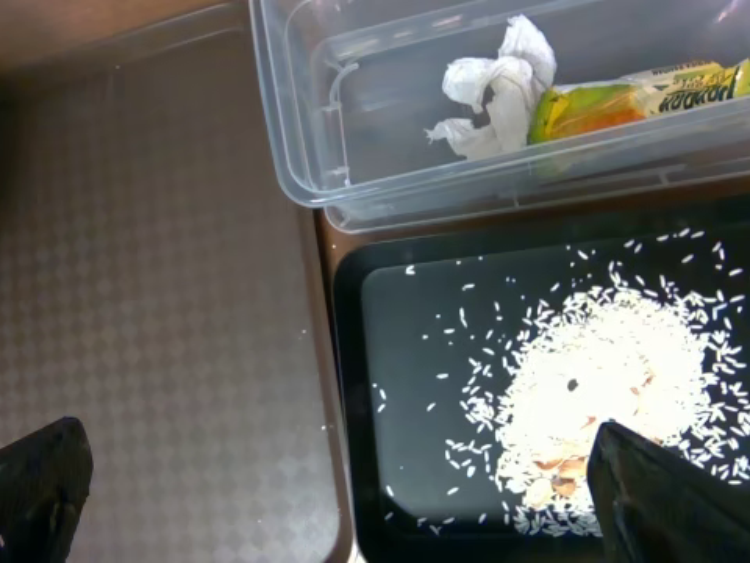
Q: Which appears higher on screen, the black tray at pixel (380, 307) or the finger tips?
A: the black tray at pixel (380, 307)
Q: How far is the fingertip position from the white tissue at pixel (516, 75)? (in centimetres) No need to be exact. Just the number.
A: 26
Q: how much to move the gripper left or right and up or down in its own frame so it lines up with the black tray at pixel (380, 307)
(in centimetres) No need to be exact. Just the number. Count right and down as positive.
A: (3, 8)
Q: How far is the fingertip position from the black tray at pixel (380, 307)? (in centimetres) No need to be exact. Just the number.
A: 23
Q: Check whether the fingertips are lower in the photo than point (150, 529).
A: no
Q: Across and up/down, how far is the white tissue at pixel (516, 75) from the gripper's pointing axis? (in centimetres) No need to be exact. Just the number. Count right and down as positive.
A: (10, -6)
